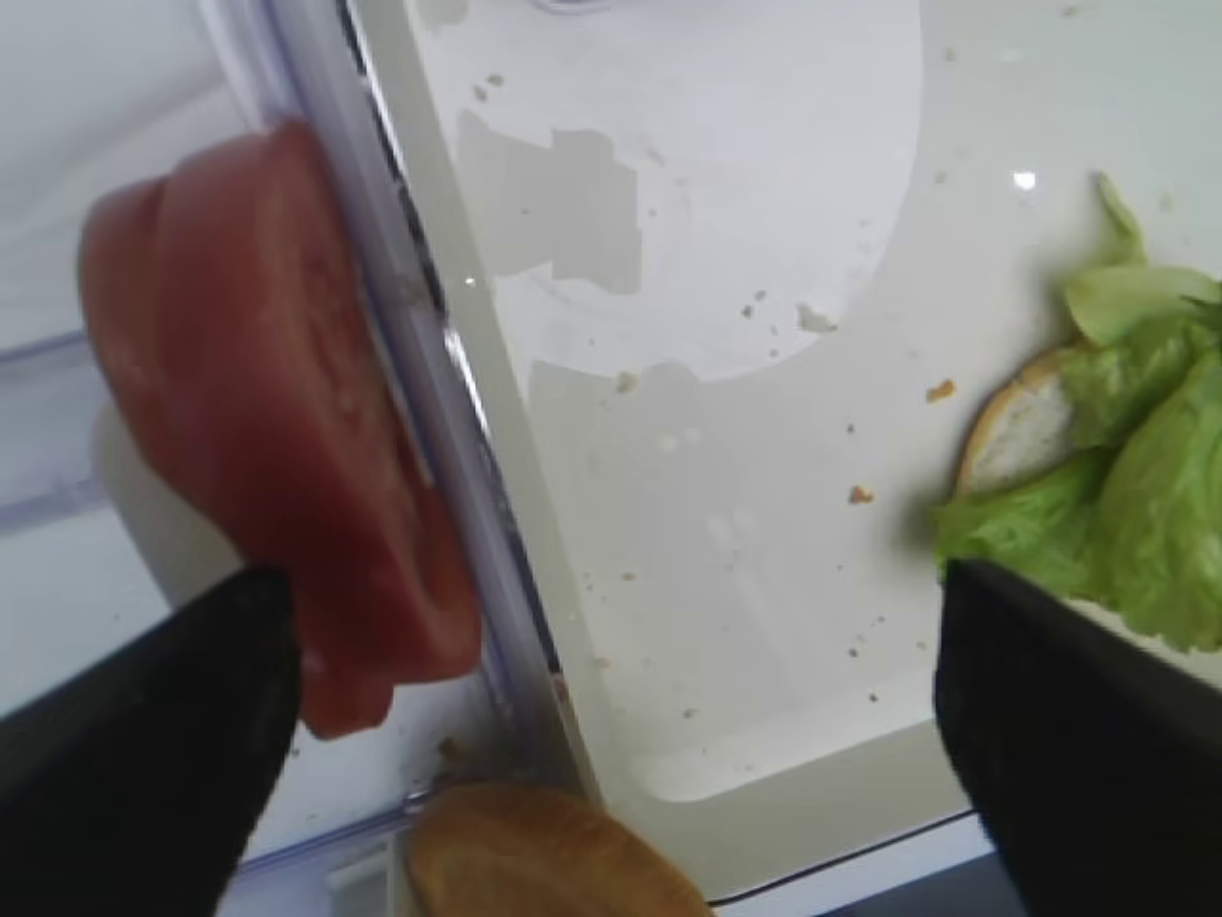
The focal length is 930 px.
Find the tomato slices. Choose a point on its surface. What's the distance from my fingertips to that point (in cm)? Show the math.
Where the fingertips would meet: at (621, 629), depth ~ 12.1 cm
Tomato slices: at (268, 423), depth ~ 11.1 cm
Forward = object depth - fingertip depth = 11.1 - 12.1 = -1.0 cm
Right of the fingertips ~ -4.2 cm
Down from the fingertips ~ -2.7 cm
Straight-line distance = sqrt(forward**2 + right**2 + down**2) = sqrt((-1.0)**2 + (-4.2)**2 + (-2.7)**2) = 5.1 cm
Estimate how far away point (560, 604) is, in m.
0.22
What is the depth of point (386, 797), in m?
0.23
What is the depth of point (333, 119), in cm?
17.1
